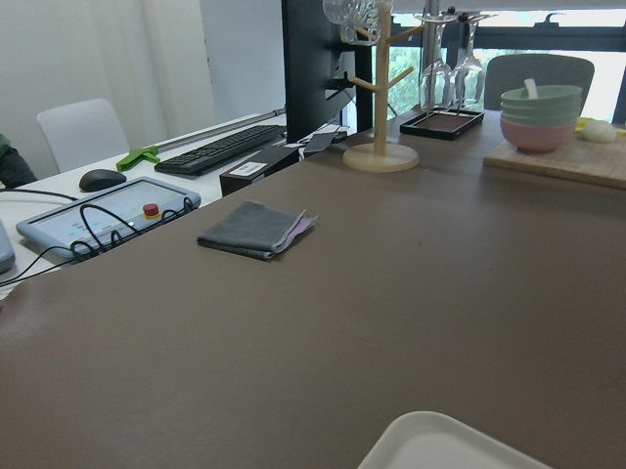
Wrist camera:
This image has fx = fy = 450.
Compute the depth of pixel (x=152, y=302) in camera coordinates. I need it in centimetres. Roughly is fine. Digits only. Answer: 50
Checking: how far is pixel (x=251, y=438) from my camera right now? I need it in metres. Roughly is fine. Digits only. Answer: 0.34
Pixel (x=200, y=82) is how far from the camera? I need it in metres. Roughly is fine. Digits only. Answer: 2.30
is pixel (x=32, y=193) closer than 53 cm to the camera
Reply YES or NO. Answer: NO
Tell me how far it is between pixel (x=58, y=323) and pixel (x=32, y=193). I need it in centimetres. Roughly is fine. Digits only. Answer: 75
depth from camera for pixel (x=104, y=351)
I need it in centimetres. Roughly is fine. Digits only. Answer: 43
